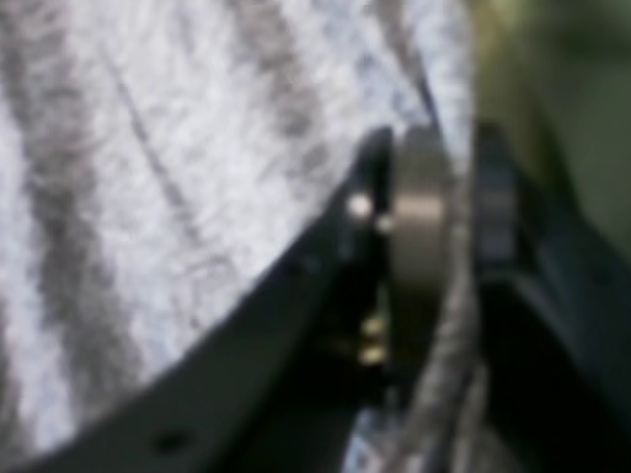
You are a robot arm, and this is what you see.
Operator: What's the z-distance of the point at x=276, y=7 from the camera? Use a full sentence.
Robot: From where the picture was taken, the point at x=276, y=7 is about 5.5 inches away.
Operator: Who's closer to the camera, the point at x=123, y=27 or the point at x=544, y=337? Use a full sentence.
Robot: Comparing the point at x=123, y=27 with the point at x=544, y=337, the nearer to the camera is the point at x=544, y=337.
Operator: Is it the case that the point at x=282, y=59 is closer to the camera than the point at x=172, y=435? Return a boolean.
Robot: false
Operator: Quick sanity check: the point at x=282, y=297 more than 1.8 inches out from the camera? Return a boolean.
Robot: true
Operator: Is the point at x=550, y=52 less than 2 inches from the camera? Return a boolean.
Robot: false
